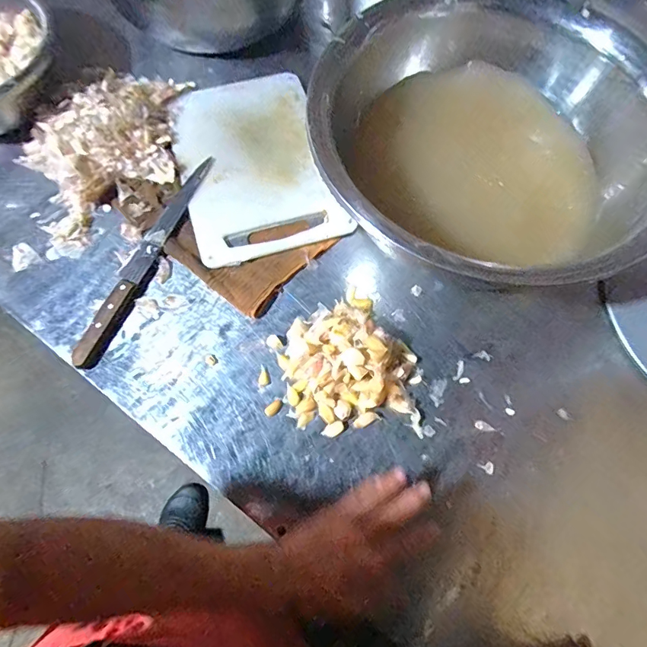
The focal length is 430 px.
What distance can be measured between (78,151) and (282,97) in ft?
1.132

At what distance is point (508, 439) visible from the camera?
54.9cm

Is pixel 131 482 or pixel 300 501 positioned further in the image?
pixel 131 482

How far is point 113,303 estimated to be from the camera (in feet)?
1.961

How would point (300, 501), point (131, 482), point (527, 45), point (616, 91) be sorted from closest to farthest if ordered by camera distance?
1. point (300, 501)
2. point (616, 91)
3. point (527, 45)
4. point (131, 482)

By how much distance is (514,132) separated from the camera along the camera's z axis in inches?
26.89

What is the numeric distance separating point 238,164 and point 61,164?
0.265 m

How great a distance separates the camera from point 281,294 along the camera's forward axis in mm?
623

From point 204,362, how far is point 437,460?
0.330m

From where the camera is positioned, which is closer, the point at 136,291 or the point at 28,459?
the point at 136,291

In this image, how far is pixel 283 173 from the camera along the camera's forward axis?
0.684 meters

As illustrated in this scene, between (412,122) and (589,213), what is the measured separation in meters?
0.316

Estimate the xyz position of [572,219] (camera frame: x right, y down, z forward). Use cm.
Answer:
(37.1, -15.5, 64.5)

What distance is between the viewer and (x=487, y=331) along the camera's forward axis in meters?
0.611

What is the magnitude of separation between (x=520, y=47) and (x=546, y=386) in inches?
20.37

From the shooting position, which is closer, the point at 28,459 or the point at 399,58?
the point at 399,58

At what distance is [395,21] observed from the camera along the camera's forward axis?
0.626 metres

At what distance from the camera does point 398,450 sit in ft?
1.795

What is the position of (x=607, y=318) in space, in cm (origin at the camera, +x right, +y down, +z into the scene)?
(38.6, -0.7, 58.9)

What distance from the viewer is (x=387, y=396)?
570 millimetres

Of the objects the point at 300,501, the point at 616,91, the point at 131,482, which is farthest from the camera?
the point at 131,482

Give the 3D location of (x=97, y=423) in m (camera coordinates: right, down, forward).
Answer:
(-0.702, 0.311, 1.348)

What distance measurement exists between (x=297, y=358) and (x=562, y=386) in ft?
1.164
